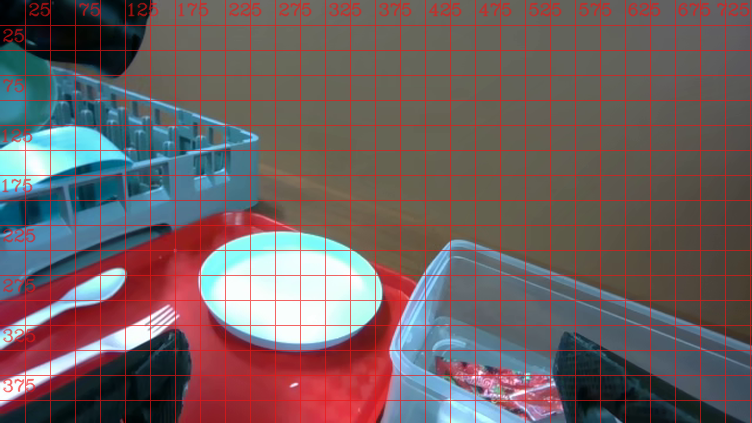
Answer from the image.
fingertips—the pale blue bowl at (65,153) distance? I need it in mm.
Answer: 360
